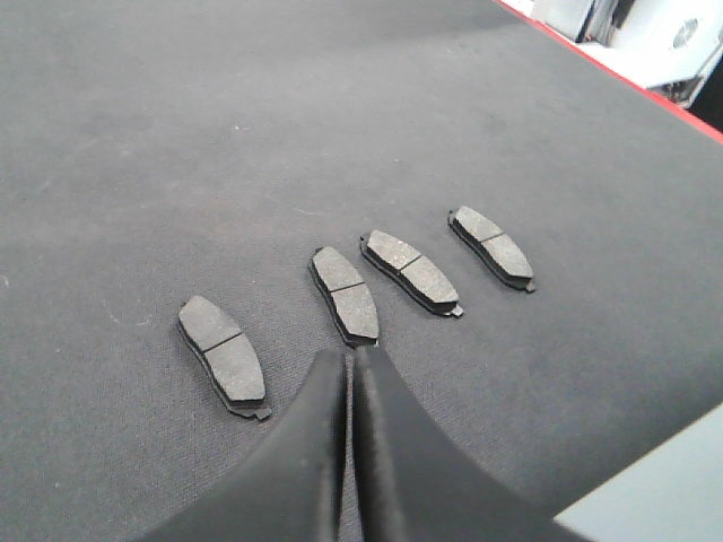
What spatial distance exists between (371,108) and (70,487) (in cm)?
50.7

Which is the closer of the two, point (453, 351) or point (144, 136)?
point (453, 351)

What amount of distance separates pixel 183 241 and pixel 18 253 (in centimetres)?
12.4

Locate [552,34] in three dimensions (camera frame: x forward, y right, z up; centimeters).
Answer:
(90.6, 33.0, 35.0)

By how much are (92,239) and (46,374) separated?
0.127 meters

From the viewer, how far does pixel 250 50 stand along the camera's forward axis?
73.8cm

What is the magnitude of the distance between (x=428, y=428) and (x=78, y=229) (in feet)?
1.472

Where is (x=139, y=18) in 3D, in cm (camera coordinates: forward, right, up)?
(75.2, -28.3, 31.2)

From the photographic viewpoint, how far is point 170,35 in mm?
731

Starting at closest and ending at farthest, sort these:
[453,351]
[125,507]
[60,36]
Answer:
[125,507], [453,351], [60,36]

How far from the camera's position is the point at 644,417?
1.402ft

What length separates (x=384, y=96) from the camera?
0.708m

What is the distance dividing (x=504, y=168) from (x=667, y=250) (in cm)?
18.4

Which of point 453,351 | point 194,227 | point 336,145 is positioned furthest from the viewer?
point 336,145

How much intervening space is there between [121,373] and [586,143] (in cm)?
59.2

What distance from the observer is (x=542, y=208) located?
0.589m

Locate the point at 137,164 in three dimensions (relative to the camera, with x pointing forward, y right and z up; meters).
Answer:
(0.536, -0.204, 0.082)

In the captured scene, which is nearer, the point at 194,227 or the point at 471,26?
the point at 194,227

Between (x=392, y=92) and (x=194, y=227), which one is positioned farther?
(x=392, y=92)

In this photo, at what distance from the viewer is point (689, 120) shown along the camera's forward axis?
2.535 ft

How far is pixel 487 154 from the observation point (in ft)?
2.124

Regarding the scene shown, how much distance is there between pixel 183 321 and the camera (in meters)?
0.403

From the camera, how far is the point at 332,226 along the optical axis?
0.517 metres
